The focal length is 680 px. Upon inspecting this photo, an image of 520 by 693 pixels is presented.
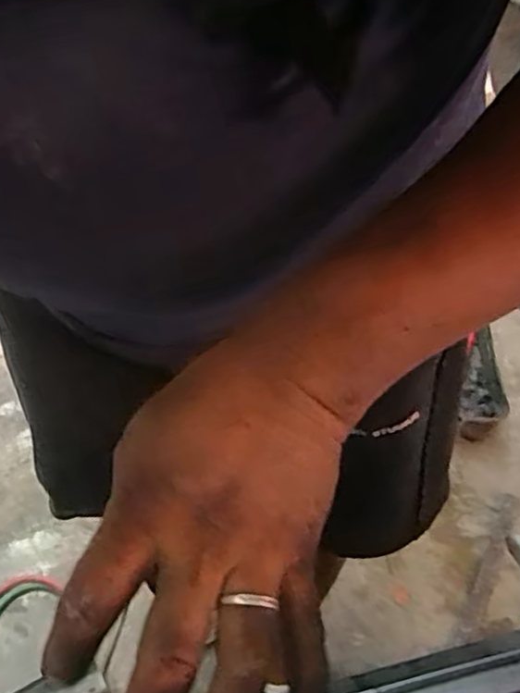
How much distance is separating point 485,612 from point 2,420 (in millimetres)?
991

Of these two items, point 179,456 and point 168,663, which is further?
point 179,456

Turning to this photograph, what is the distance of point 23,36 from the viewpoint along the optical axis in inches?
9.69

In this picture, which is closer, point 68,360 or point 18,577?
point 68,360

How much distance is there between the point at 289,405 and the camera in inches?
10.99

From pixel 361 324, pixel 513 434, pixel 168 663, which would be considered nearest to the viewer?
pixel 168 663

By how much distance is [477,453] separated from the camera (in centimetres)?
137.0

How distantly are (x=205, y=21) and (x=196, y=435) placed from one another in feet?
0.482

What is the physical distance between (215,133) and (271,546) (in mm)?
160

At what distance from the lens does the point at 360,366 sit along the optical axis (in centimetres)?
28.1

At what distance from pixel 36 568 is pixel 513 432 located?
3.168 feet

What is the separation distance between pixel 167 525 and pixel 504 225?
17.5cm

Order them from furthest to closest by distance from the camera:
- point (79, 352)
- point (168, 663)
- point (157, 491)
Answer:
1. point (79, 352)
2. point (157, 491)
3. point (168, 663)

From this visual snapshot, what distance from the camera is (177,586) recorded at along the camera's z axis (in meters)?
0.237

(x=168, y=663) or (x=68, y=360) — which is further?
(x=68, y=360)

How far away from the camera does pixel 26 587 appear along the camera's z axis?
1.130 meters

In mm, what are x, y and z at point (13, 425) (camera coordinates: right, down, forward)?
(-492, 163, 1363)

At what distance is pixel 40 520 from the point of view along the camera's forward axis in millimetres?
1214

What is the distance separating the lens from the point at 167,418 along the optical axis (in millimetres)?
268

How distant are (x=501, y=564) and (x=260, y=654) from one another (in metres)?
1.102

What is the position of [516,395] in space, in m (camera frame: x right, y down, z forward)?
(0.552, 0.110, 1.435)

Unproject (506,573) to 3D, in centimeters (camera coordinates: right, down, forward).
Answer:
(44.8, 41.4, 117.9)

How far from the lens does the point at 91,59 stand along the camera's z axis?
25.1cm
